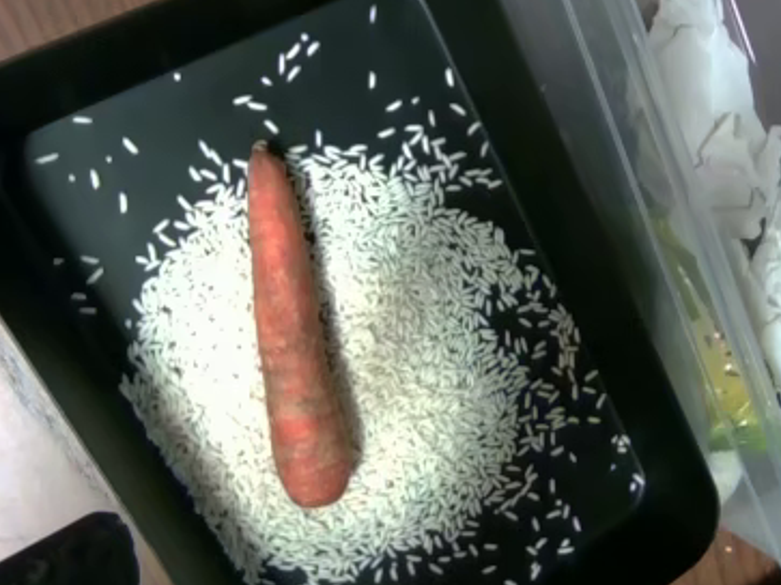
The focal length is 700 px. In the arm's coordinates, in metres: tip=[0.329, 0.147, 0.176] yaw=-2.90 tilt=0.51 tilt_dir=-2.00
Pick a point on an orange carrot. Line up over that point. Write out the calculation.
Orange carrot: at (310, 446)
Where the gripper would land: (309, 368)
Error right in the picture ≈ 0.001 m
Error up in the picture ≈ -0.029 m
Picture right, in the arm's axes = (cos(yaw), sin(yaw)) = (cos(-2.90), sin(-2.90)) = (-0.971, -0.239)
Picture up, in the arm's axes = (-sin(yaw), cos(yaw)) = (0.239, -0.971)
Move = error right · picture right + error up · picture up = 0.001 · (-0.971, -0.239) + (-0.029) · (0.239, -0.971) = (-0.008, 0.028) m
Target = tip + move = (0.329, 0.147) + (-0.008, 0.028) = (0.321, 0.175) m
Distance to move = √((-0.008)² + 0.028²) = 0.029 m
Lined up before moving (within 0.02 m)? 0.029 ≥ 0.02, so no
